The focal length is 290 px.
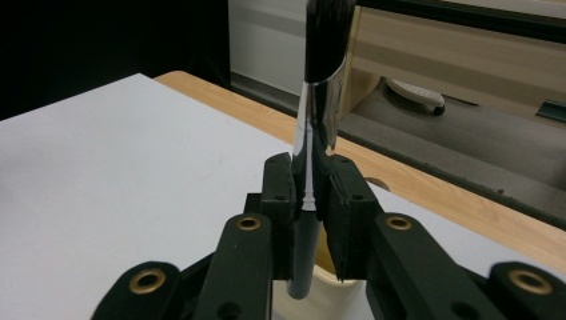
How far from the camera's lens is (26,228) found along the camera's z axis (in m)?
0.323

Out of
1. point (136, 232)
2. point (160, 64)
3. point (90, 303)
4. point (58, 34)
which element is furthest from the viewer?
point (160, 64)

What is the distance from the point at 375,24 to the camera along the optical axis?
128.2 cm

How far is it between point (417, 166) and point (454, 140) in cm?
35.1

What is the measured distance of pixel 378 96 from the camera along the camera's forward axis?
75.23 inches

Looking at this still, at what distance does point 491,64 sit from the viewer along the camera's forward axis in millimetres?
1100

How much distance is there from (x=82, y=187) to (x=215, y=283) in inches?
16.05

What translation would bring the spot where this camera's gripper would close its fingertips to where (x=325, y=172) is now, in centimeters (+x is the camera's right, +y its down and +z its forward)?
(0.3, -0.3, -3.4)

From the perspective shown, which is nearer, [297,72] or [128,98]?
[128,98]

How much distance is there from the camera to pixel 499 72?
1.098m

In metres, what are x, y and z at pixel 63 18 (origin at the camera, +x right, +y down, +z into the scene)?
(-0.818, -0.530, 1.075)

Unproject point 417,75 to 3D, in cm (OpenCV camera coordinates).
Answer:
(60.2, -37.7, 129.2)

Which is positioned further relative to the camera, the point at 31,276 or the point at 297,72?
the point at 297,72

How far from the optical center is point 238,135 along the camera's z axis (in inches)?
18.63

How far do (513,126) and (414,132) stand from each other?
0.638 m

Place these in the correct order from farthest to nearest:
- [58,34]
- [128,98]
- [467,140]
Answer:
1. [467,140]
2. [58,34]
3. [128,98]

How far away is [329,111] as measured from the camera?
0.076m

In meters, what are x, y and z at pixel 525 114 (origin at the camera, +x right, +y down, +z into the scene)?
(0.942, -0.177, 1.117)

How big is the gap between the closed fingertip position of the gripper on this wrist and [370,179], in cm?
34.1

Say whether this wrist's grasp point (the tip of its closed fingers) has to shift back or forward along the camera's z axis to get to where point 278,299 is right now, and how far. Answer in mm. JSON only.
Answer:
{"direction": "forward", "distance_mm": 122}

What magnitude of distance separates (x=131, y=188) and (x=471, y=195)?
0.469 meters

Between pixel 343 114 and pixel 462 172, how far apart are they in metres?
0.668

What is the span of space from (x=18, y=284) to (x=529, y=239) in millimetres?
562

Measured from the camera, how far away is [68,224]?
0.329 m

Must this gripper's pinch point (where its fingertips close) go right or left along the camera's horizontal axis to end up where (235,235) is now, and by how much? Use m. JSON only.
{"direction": "left", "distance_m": 0.019}

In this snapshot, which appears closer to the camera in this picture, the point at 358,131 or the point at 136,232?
the point at 136,232

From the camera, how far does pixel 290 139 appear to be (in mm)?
501
